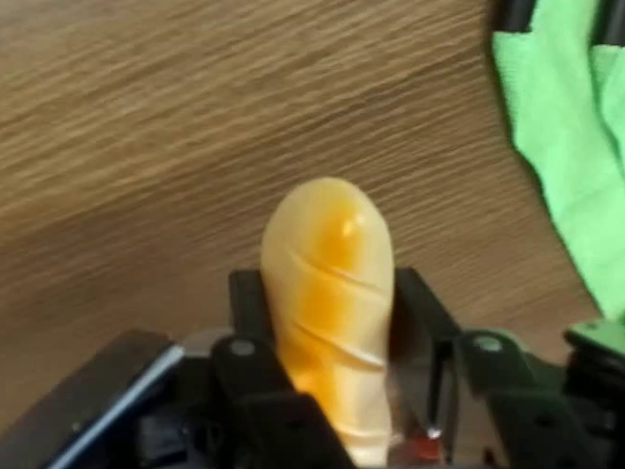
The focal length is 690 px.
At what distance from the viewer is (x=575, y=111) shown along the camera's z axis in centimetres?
33.6

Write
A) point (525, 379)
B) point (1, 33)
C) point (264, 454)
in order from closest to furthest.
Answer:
point (264, 454), point (525, 379), point (1, 33)

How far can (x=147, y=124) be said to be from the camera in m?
0.287

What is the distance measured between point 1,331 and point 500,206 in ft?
0.781

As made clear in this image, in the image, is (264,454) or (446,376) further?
(446,376)

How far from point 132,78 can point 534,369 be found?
0.680 feet

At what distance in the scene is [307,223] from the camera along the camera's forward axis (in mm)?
154

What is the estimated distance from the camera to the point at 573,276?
1.184ft

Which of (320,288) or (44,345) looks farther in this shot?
(44,345)

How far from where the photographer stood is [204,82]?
289 mm

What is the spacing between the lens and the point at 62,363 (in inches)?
12.03

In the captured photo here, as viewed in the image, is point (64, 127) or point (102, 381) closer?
point (102, 381)

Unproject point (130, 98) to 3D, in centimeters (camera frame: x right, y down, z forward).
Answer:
(-7.6, -5.7, 28.3)

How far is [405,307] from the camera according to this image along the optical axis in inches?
6.13

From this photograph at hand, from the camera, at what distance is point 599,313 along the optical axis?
14.58 inches

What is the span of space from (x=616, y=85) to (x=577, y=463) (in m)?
0.280

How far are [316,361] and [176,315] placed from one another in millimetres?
179

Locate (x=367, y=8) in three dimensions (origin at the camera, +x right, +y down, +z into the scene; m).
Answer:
(0.022, -0.096, 0.300)

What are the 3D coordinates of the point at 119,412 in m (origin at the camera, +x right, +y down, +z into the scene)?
(-0.030, 0.027, 0.103)

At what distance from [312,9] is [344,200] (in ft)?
0.537

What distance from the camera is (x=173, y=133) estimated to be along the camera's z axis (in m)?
0.291

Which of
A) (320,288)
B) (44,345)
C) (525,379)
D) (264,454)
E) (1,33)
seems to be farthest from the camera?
(44,345)

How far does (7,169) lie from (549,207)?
0.817 ft
